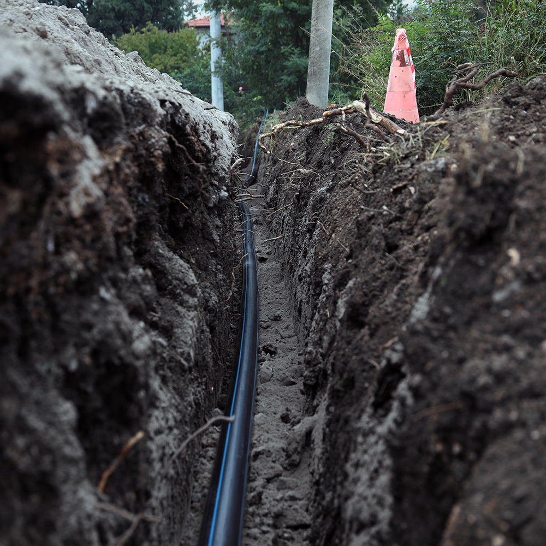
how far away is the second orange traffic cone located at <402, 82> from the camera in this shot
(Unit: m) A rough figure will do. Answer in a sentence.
In camera coordinates, the second orange traffic cone located at <402, 82> has a depth of 3.18 m.

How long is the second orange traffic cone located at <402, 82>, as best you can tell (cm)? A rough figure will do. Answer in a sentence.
The longest visible dimension of the second orange traffic cone located at <402, 82> is 53 cm.

